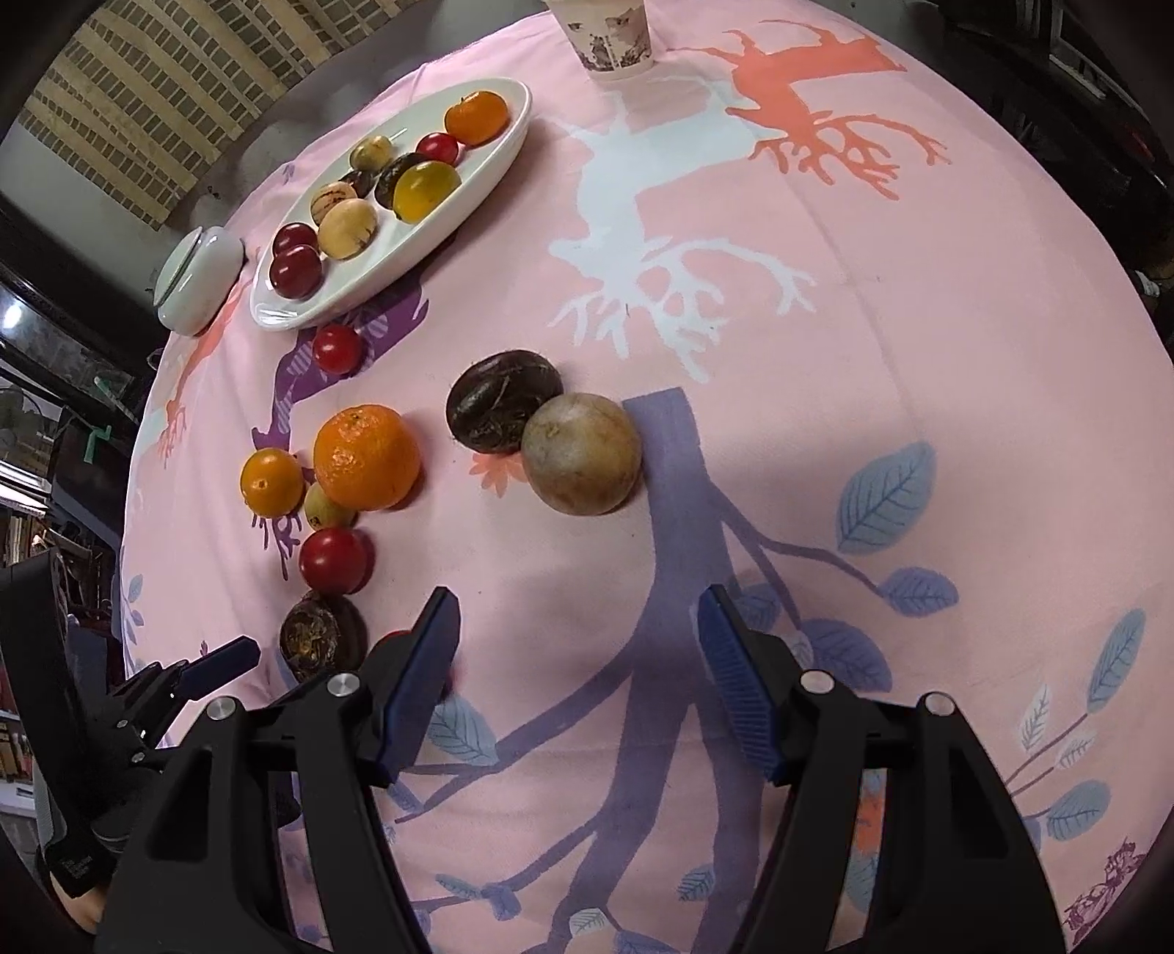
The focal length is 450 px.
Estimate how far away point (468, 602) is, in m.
0.17
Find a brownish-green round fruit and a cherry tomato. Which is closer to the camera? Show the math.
Brownish-green round fruit: pixel (580, 442), depth ~ 13.7 cm
Cherry tomato: pixel (336, 343), depth ~ 21.2 cm
Comparison: 13.7 < 21.2
Answer: brownish-green round fruit
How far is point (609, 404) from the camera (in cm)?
14.5
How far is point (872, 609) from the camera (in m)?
0.12
